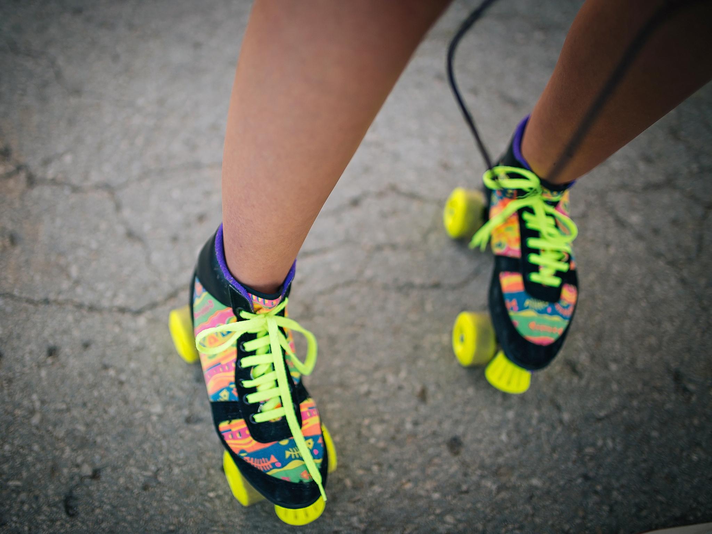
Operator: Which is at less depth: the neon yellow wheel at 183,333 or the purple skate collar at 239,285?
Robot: The purple skate collar is nearer the lens.
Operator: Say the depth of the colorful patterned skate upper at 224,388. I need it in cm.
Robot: Maybe 49.4cm.
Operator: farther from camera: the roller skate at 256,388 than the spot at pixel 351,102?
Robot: Yes
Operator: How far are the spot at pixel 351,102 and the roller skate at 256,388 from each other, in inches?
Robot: 11.6in
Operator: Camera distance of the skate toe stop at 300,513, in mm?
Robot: That's 486mm.
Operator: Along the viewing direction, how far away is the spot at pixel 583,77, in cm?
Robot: The camera is 48.7cm from the spot at pixel 583,77.
